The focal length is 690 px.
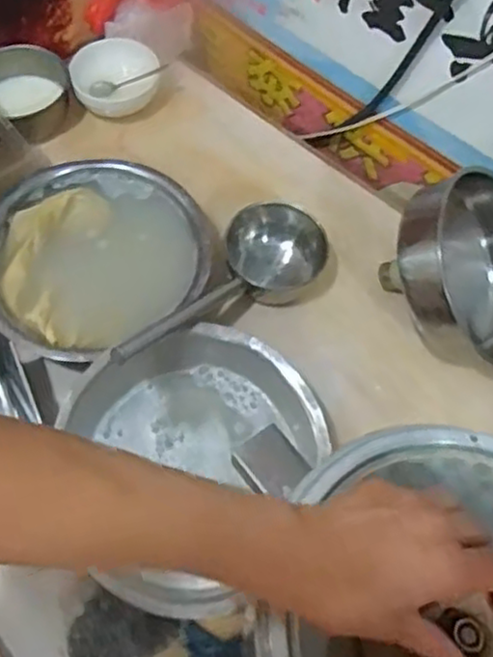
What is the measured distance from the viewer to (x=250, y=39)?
1.160 meters

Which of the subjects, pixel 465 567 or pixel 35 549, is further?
pixel 465 567

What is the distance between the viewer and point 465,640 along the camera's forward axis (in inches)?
17.72

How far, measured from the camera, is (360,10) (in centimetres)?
95.6

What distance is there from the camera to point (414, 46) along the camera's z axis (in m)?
0.930

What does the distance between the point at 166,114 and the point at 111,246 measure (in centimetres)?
34.2

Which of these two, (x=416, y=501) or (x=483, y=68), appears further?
(x=483, y=68)

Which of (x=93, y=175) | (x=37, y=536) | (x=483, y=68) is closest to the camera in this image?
(x=37, y=536)

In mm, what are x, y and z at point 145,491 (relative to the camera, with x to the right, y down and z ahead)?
(-55, 83, 378)

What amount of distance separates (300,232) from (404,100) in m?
0.255

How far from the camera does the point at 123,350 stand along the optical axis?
0.790 metres

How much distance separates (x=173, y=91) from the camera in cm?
118.3

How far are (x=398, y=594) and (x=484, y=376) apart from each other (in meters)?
0.654

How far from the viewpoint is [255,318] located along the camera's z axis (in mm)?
1041

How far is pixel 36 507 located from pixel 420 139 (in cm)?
89.3

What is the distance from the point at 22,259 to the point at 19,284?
1.45 inches

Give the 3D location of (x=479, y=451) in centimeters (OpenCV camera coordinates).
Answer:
(15.0, 7.5, 48.7)

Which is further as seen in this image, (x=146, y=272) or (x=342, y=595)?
(x=146, y=272)

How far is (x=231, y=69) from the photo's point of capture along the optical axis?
49.03 inches

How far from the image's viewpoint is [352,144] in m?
1.145

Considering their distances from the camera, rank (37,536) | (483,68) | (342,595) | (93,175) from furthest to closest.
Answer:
(93,175) → (483,68) → (342,595) → (37,536)

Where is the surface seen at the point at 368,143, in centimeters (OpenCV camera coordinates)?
(20.1, -31.0, 112.4)

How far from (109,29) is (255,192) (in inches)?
16.31
